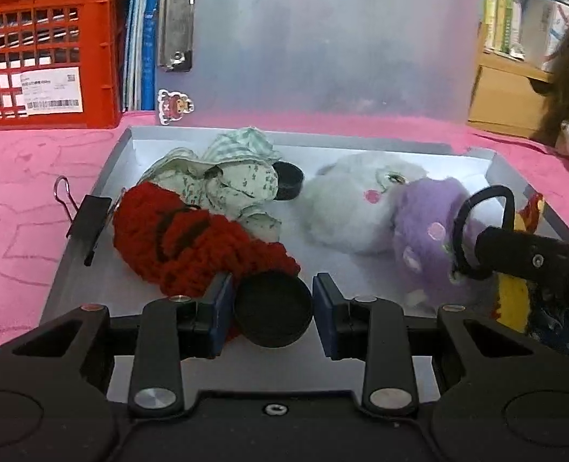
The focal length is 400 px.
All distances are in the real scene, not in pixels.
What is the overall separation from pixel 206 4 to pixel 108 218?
20.2 centimetres

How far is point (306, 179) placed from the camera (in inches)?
11.01

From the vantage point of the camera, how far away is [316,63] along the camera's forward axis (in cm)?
33.8

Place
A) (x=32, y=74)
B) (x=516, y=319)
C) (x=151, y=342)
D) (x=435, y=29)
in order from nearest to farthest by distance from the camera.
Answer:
(x=151, y=342)
(x=516, y=319)
(x=32, y=74)
(x=435, y=29)

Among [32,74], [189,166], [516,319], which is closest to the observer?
[516,319]

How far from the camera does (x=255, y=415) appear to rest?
6.1cm

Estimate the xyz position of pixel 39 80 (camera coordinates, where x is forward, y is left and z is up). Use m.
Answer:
(0.287, 0.216, 0.127)

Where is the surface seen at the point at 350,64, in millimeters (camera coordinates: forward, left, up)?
(347, -62, 153)

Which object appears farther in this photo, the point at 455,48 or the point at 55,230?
the point at 455,48

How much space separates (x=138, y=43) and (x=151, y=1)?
0.139 feet

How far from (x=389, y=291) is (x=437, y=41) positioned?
274mm

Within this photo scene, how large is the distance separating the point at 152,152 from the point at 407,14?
0.872 ft

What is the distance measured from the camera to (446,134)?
384 millimetres

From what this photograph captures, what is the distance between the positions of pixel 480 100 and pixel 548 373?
42.9 centimetres

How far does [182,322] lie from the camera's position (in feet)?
0.327

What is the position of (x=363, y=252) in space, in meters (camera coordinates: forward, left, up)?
(0.227, -0.045, -0.013)

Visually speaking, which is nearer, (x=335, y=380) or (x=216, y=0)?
(x=335, y=380)

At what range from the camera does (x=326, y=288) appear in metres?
0.125

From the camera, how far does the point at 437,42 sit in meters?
0.348

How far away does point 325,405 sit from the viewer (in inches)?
2.53

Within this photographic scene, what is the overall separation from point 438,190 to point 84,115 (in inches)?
11.68

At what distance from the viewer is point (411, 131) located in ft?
1.211
